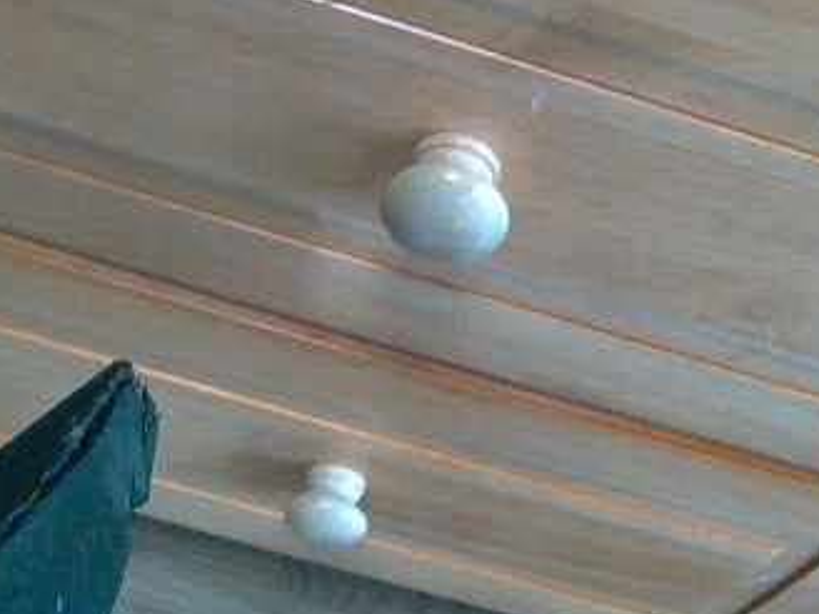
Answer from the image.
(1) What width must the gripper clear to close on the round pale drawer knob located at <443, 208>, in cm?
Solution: 2.3 cm
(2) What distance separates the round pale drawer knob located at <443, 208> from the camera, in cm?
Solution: 18.8 cm
